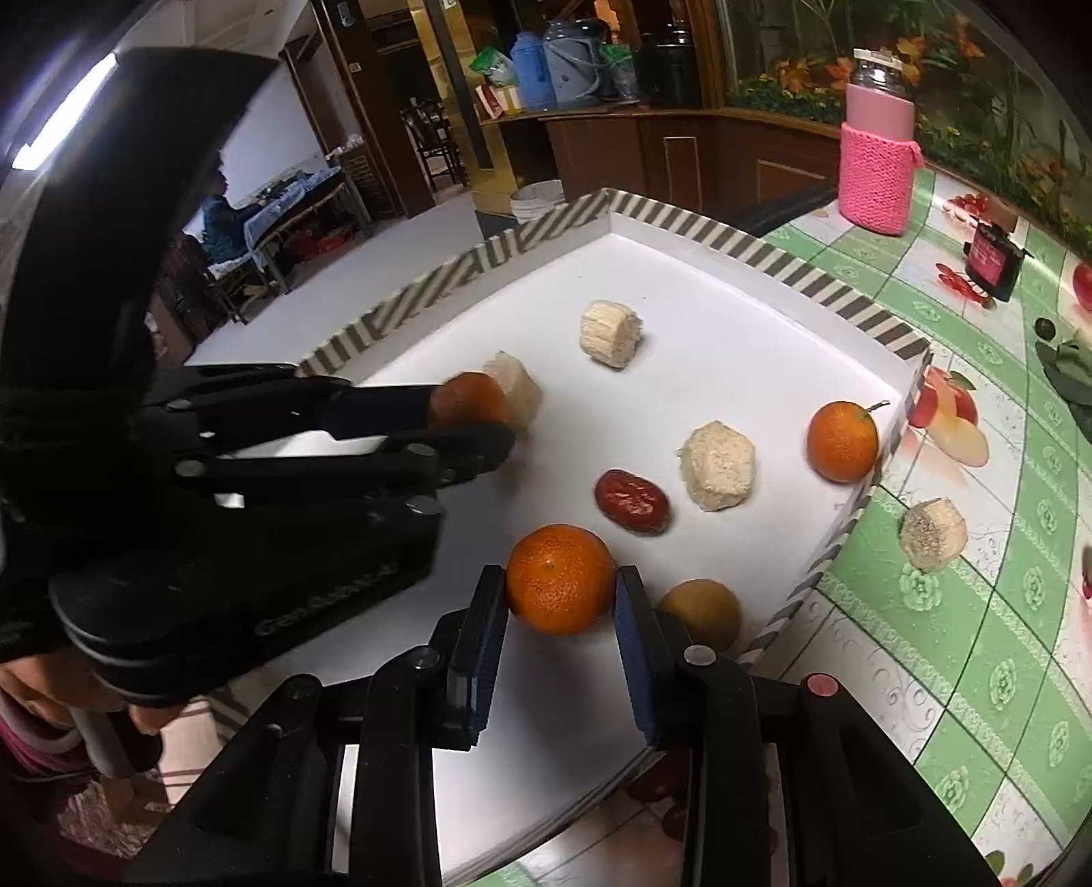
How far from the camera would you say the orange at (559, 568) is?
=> approx. 106 mm
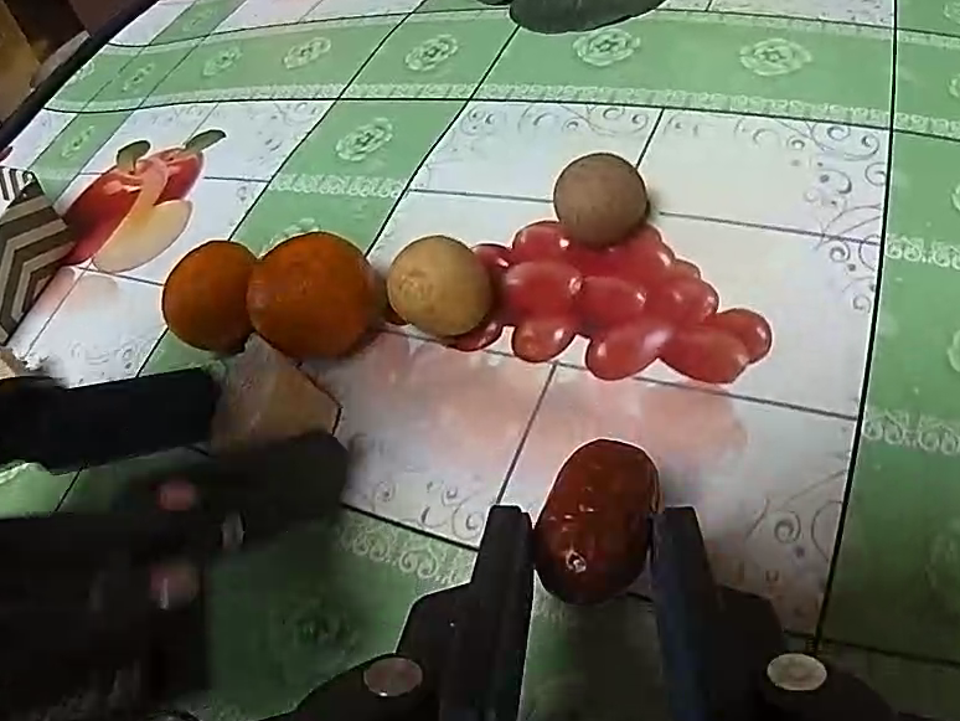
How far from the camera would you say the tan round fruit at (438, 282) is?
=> approx. 168 mm
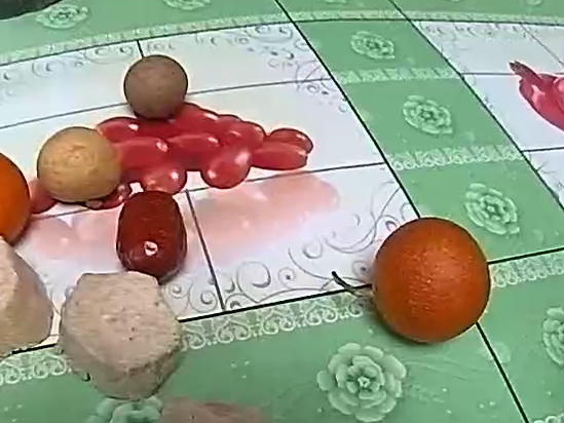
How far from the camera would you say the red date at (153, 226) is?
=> approx. 164 mm
